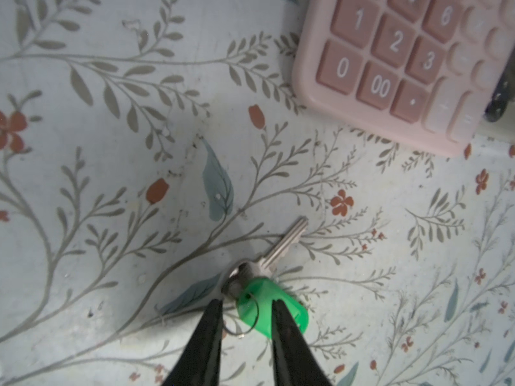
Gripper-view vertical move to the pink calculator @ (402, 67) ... up
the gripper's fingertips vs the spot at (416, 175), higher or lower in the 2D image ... lower
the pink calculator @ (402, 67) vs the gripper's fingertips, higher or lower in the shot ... higher
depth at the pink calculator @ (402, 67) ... 9.7 cm
